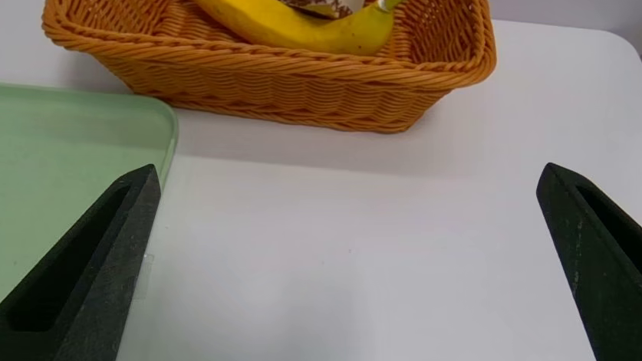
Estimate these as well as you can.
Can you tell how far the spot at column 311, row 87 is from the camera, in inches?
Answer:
13.4 in
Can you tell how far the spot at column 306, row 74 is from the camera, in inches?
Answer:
12.5 in
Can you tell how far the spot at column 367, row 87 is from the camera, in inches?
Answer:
12.9 in
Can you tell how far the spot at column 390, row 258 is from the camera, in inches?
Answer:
12.9 in
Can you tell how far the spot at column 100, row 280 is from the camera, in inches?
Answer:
3.4 in
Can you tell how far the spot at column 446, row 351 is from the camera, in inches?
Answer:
11.4 in
